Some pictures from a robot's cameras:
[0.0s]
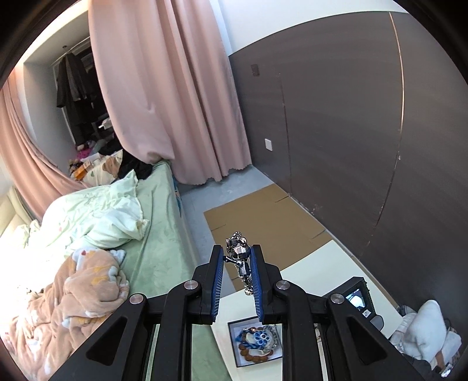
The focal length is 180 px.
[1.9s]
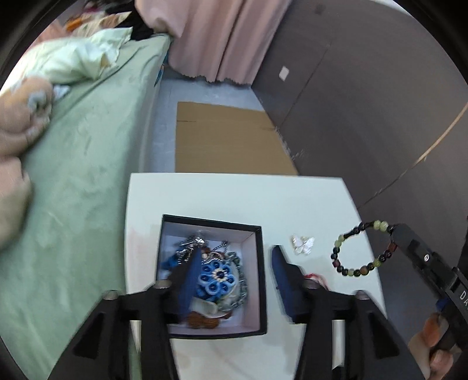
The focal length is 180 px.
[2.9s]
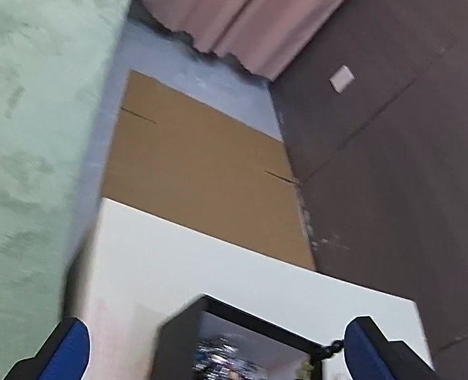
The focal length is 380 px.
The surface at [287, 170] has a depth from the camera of 140.5 cm.
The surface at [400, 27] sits 114.1 cm from the camera.
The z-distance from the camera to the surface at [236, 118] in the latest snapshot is 143.2 cm.
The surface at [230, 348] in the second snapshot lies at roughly 16.0 cm from the camera.
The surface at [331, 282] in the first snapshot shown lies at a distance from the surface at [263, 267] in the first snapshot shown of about 43.4 cm.
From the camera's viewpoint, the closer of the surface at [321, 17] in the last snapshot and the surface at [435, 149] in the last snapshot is the surface at [435, 149] in the last snapshot.
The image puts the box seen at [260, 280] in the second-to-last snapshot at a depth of 16.8 cm.
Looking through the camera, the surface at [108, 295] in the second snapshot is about 6.2 cm away.
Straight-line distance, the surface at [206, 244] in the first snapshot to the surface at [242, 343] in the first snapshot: 91.0 cm.
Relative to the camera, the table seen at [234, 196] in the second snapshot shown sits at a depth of 26.6 cm.
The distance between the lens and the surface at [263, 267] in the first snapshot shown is 9.0 cm.
